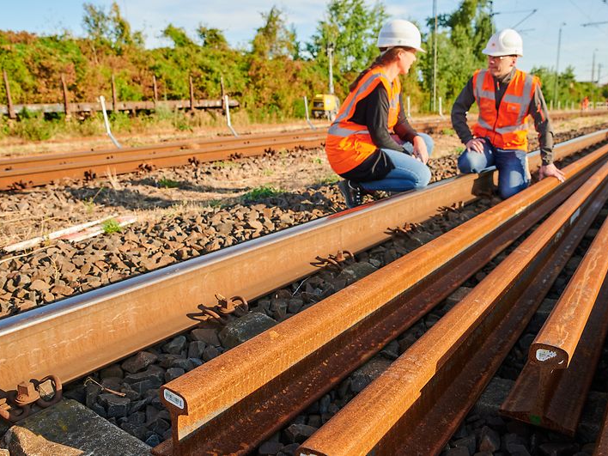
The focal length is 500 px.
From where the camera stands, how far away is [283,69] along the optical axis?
2621cm

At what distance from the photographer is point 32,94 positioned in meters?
17.7

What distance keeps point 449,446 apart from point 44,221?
4.66m

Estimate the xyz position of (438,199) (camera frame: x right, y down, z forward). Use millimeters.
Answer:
(1251, -264, 4578)

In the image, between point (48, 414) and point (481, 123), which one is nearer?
point (48, 414)

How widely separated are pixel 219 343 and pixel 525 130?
172 inches

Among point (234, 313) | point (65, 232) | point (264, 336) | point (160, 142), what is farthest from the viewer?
point (160, 142)

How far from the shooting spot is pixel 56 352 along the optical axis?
1937 millimetres

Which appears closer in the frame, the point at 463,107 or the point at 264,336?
the point at 264,336

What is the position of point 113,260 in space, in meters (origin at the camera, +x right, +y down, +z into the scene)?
(-1.25, 0.22, 3.39)

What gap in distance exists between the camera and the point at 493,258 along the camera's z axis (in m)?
3.31

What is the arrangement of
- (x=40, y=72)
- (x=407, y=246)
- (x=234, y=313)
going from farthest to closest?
1. (x=40, y=72)
2. (x=407, y=246)
3. (x=234, y=313)

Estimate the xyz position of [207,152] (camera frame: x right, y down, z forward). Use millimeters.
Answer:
(-1773, -1396, 9383)

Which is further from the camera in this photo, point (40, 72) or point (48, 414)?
point (40, 72)

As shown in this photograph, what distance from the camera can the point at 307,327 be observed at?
5.87ft

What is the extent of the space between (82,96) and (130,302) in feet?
62.8

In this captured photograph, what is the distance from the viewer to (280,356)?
1688 mm

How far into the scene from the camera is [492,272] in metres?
2.41

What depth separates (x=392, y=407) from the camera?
4.43 ft

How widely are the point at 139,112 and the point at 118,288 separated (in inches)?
720

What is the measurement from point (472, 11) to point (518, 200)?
58468 millimetres

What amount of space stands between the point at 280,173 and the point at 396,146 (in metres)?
4.23

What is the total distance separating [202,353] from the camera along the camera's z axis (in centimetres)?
222
